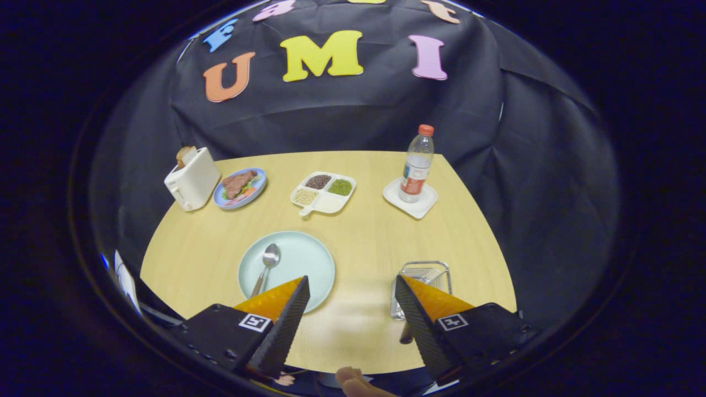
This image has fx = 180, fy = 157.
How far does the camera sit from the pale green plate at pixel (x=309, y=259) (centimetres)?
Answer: 33.2 centimetres.
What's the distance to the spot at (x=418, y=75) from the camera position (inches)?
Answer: 21.3 inches.
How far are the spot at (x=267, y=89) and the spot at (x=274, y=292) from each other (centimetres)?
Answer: 87.1 centimetres.
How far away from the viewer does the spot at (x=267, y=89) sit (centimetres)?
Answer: 55.3 centimetres.
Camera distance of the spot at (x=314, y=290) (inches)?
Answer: 11.0 inches.
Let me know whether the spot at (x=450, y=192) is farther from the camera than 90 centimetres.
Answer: No.
